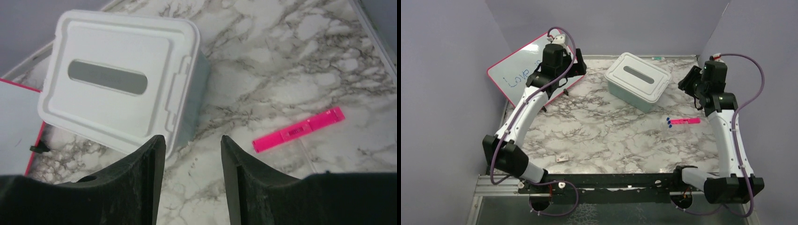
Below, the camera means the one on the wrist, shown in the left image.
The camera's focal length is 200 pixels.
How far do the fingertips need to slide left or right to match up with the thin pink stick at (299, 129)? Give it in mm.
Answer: right 183 millimetres
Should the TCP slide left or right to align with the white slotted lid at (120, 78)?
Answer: left
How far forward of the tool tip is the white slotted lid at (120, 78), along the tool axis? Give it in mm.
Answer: roughly 166 millimetres
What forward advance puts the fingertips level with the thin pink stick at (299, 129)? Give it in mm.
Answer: roughly 128 millimetres
